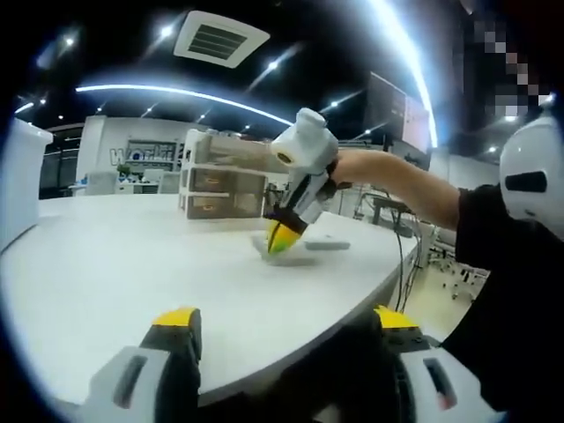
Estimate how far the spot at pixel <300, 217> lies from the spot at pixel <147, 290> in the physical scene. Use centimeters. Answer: 20.3 centimeters
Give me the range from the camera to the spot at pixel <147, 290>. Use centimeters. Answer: 14.4 centimeters
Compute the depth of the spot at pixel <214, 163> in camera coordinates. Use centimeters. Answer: 42.8 centimeters
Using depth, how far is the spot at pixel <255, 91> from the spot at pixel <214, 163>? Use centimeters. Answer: 342.7 centimeters
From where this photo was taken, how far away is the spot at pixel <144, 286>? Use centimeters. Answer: 14.8 centimeters
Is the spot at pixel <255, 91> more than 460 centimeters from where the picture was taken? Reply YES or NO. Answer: NO
